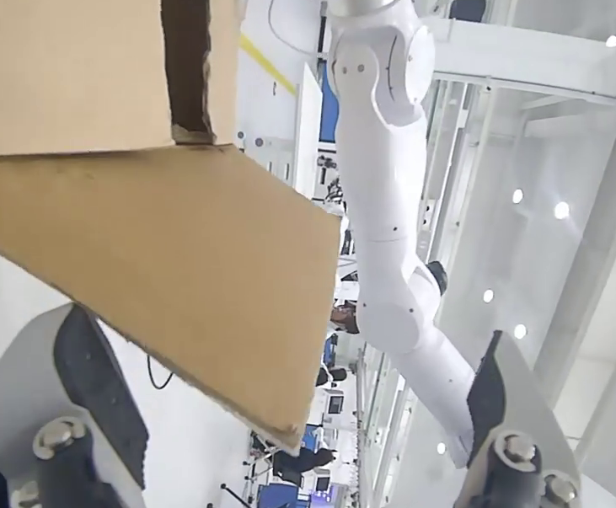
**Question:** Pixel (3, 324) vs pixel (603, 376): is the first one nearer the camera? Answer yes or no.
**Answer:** Yes

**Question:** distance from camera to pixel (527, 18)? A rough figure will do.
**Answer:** 5.7 m

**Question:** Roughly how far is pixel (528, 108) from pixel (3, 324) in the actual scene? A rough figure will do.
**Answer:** 7.6 m

